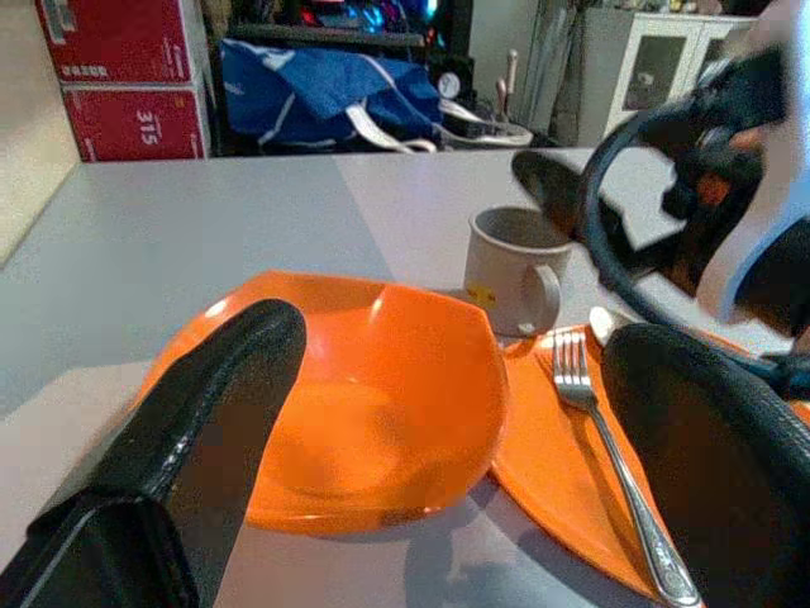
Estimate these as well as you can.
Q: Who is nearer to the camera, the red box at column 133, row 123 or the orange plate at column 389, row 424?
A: When the red box at column 133, row 123 and the orange plate at column 389, row 424 are compared by distance to the camera, the closer is the orange plate.
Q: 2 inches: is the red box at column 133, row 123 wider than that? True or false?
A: True.
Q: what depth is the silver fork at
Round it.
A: Measured from the camera, the silver fork is 13 inches away.
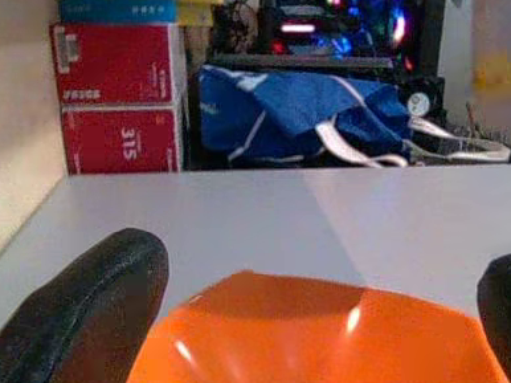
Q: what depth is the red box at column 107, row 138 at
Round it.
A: Measured from the camera, the red box at column 107, row 138 is 29 inches away.
